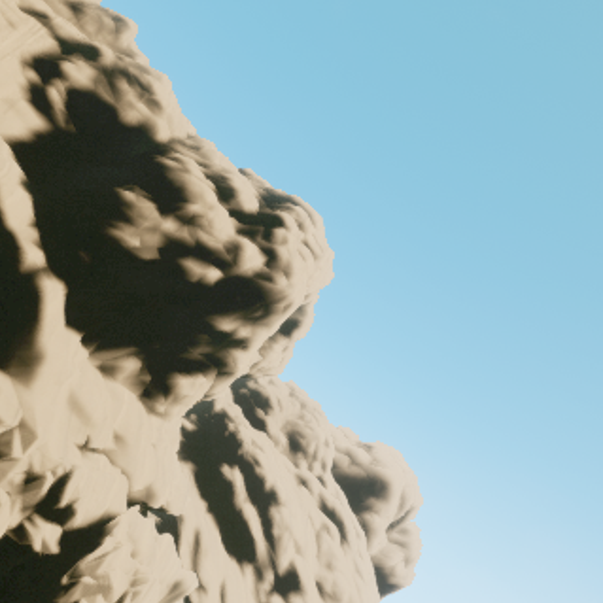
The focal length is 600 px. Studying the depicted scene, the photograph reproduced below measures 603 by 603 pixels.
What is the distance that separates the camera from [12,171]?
75.3 ft

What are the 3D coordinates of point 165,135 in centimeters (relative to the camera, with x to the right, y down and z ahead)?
(-798, -968, 3358)

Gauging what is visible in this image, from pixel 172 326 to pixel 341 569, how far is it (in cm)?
3090

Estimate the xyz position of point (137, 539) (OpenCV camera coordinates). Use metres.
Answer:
(-6.12, 8.52, 23.10)

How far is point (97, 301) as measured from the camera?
25929 mm

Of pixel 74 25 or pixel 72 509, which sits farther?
pixel 74 25

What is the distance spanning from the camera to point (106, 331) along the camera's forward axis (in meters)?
26.3

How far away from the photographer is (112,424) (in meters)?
24.3

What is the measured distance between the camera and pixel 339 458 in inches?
2970

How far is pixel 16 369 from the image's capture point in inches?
851

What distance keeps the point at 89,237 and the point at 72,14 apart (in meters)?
19.6

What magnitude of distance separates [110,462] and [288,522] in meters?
26.5

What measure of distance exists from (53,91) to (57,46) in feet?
12.3

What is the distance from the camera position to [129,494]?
82.4 feet

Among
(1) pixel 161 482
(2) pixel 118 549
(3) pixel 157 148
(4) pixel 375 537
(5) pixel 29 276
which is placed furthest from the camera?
(4) pixel 375 537

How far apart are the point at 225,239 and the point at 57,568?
51.2 feet

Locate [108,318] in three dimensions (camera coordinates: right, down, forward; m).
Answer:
(-8.56, 0.65, 26.38)

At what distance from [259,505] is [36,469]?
30702 millimetres

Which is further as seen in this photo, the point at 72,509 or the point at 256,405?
the point at 256,405

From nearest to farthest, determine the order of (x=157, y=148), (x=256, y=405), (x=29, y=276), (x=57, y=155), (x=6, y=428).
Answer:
(x=6, y=428), (x=29, y=276), (x=57, y=155), (x=157, y=148), (x=256, y=405)

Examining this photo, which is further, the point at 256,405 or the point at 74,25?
the point at 256,405

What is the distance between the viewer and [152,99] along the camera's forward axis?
1340 inches

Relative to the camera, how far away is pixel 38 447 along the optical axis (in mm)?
20560
